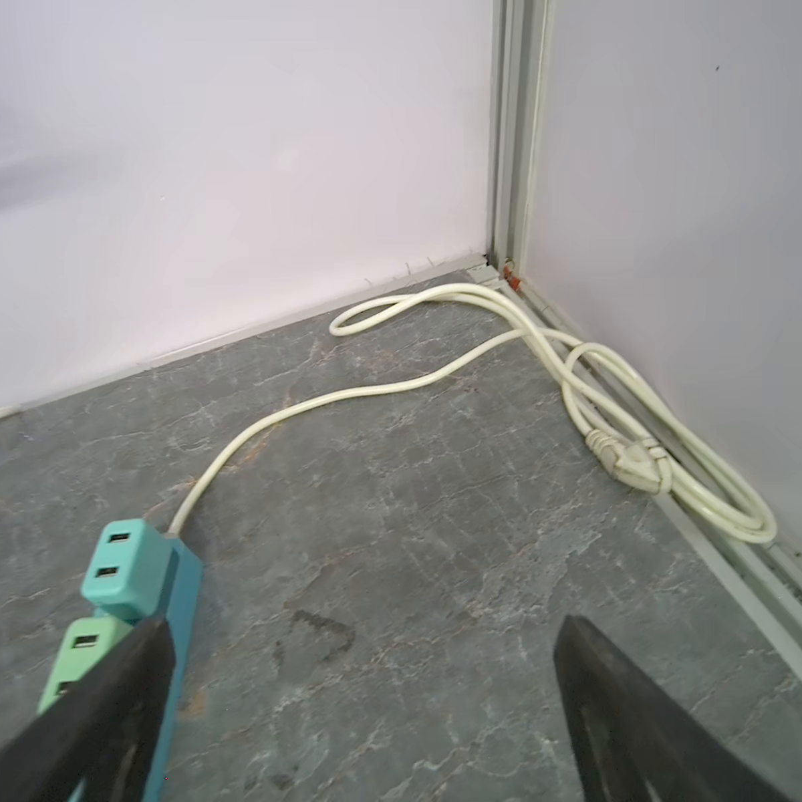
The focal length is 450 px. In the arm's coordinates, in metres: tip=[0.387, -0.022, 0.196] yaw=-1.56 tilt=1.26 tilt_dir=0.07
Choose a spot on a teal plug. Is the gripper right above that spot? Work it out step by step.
Teal plug: at (123, 569)
Where the gripper would land: (429, 774)
Gap right in the picture ≈ -0.144 m
Gap up in the picture ≈ 0.076 m
Picture right, in the arm's axes = (cos(yaw), sin(yaw)) = (cos(-1.56), sin(-1.56)) = (0.011, -1.000)
Picture up, in the arm's axes = (-sin(yaw), cos(yaw)) = (1.000, 0.011)
Move = gap right · picture right + gap up · picture up = -0.144 · (0.011, -1.000) + 0.076 · (1.000, 0.011) = (0.074, 0.145) m
New position = tip + move = (0.387, -0.022) + (0.074, 0.145) = (0.461, 0.123) m
Length of the move = √(0.074² + 0.145²) = 0.163 m
Lined up (within 0.02 m)? 0.163 ≥ 0.02, so no
